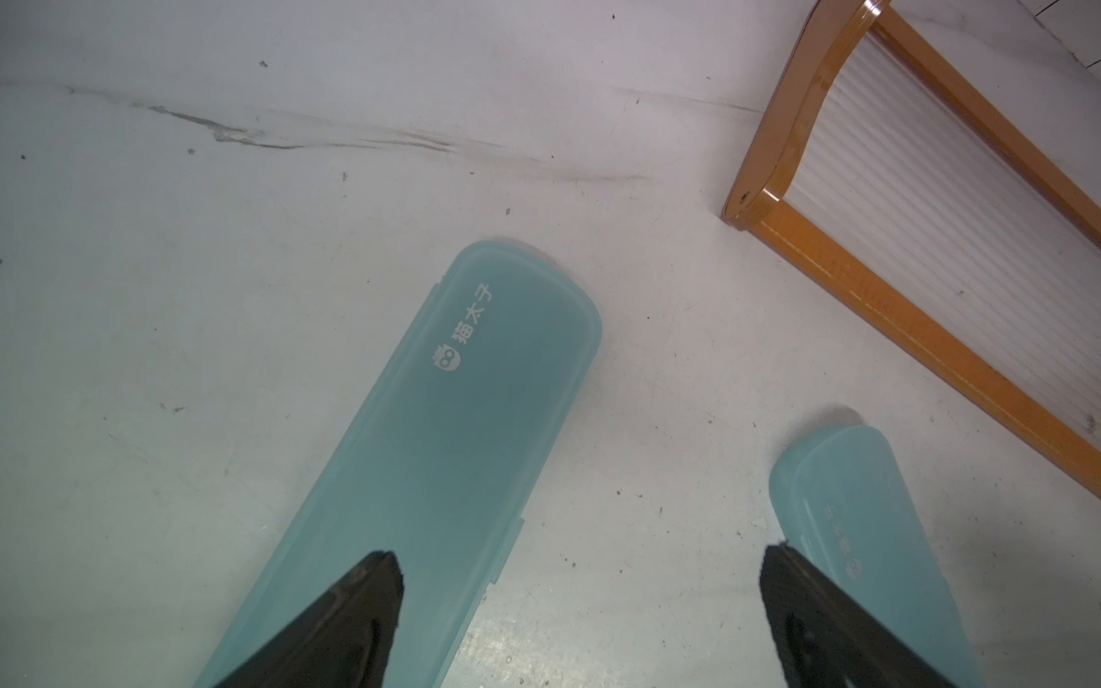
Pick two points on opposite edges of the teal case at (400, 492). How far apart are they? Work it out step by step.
Real size ~ 7.6 cm
Opposite edges: (334, 452), (507, 556)
Apparent size = sqrt((507 - 334)**2 + (556 - 452)**2) = 202 px
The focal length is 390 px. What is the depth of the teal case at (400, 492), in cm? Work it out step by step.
Depth = focal length * real size / apparent size = 390 * 7.6 / 202 = 14.7 cm
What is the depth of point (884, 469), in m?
0.214
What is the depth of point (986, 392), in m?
0.229
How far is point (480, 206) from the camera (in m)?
0.184
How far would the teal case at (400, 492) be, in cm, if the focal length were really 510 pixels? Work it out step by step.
Depth = focal length * real size / apparent size = 510 * 7.6 / 202 = 19.2 cm
